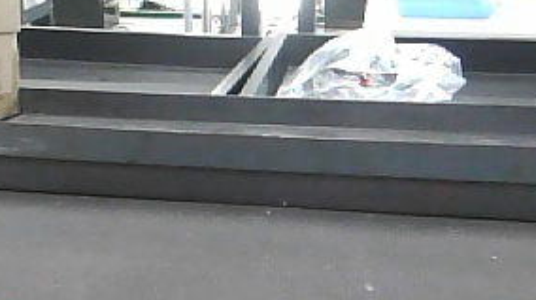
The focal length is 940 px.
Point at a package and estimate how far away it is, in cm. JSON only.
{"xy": [361, 63], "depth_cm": 155.6}
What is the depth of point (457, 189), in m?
0.920
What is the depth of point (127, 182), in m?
0.979
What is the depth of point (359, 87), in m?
1.508
